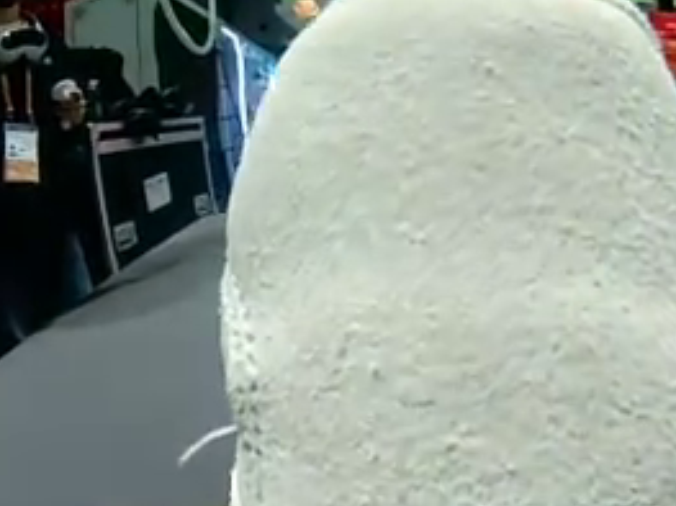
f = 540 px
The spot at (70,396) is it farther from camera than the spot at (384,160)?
yep
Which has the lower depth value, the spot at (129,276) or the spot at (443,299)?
the spot at (443,299)
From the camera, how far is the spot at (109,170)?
approximately 2033mm
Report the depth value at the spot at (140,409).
approximately 254mm
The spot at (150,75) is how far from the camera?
approximately 4907mm
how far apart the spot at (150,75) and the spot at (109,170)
approximately 3327mm
